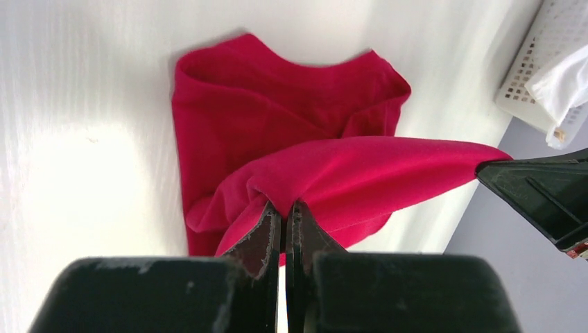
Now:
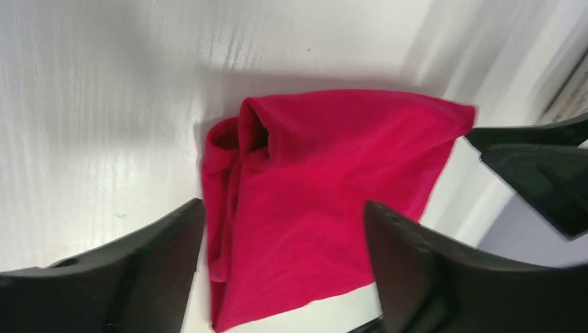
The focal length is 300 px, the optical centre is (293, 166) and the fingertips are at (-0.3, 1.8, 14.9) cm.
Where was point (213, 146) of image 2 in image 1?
[184, 75]
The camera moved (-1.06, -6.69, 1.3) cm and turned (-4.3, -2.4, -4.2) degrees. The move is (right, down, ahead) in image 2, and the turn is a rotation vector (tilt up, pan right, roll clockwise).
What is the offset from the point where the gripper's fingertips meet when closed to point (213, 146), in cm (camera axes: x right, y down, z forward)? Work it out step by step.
Match in image 1: (184, 75)
Lens distortion: small
With the camera's turn undone = (184, 75) rotated by (4.3, 2.4, 4.2) degrees = (203, 44)
Parallax in y = 44 - 146 = -102 px
Pixels from centre = 44 - 166 = -122 px
Depth = (focal length × move down - pixels from centre × move ahead) / parallax = (300 × (-6.69) - (-122) × 1.3) / (-102) = (-2007 - (-158.6)) / (-102) = -1848.4 / (-102) = 18.1 cm
Right of the camera = (x - centre x) × depth / focal length = (213 - 293) × 18.1 / 300 = -4.8 cm
Down from the camera = (y - centre y) × depth / focal length = (146 - 166) × 18.1 / 300 = -1.2 cm
Offset = (right, down, depth) - fingertips = (-4.8, -1.2, 18.1) - (-0.3, 1.8, 14.9) = (-4.5, -3.0, 3.2) cm
Is that point where the fingertips would close? no
